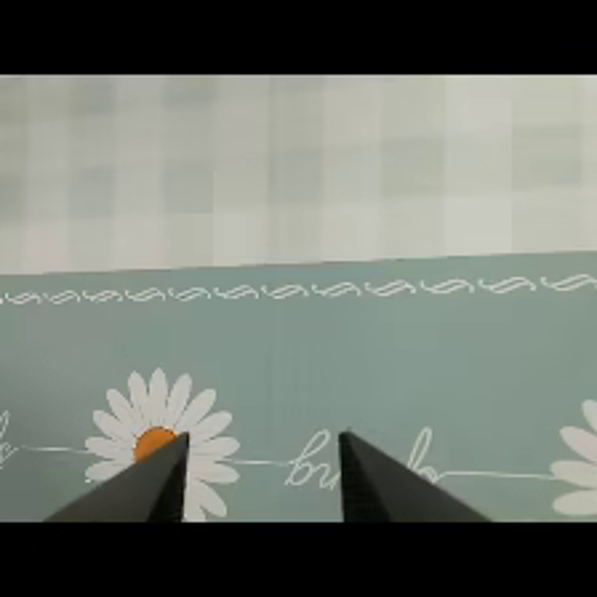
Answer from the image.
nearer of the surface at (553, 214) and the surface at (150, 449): The surface at (553, 214)
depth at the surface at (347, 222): 41.0 centimeters
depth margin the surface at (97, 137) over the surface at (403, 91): 6.5 centimeters
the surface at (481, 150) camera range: 38.6 centimeters
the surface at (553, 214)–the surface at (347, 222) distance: 12.5 centimeters
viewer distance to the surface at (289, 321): 42.1 centimeters
